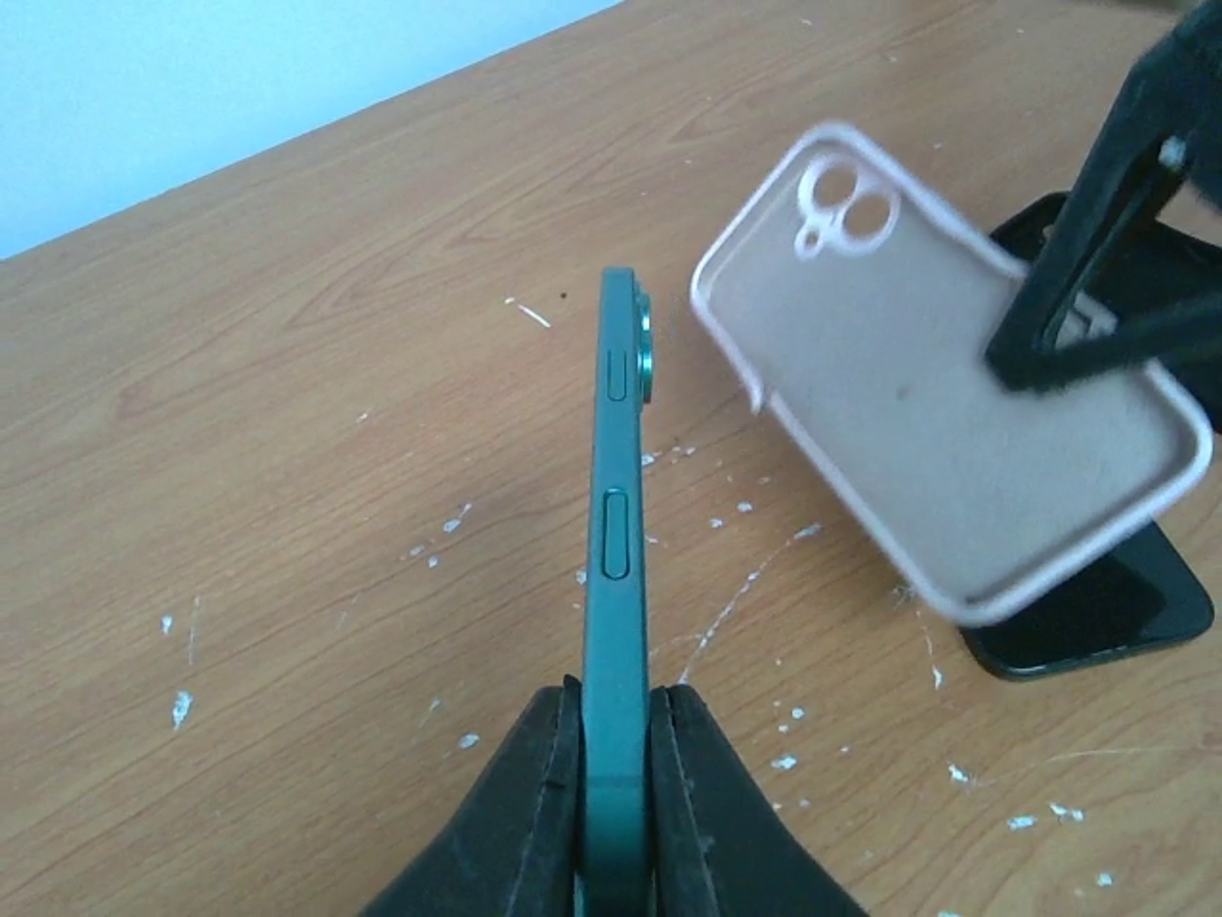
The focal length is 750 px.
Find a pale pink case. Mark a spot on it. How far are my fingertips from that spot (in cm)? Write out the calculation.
Where the fingertips would meet: pixel (615, 734), depth ≈ 9.5 cm
Pale pink case: pixel (854, 316), depth ≈ 23.0 cm
Forward = object depth − fingertip depth = 23.0 − 9.5 = 13.5 cm
Right of the fingertips ≈ 7.6 cm
Down from the fingertips ≈ -7.9 cm
Distance = √(forward² + right² + down²) = √(13.5² + 7.6² + (-7.9)²) = 17.4 cm
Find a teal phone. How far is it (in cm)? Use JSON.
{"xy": [613, 870], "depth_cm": 7.3}
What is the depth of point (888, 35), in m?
0.467
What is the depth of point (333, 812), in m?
0.233
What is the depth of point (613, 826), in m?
0.074
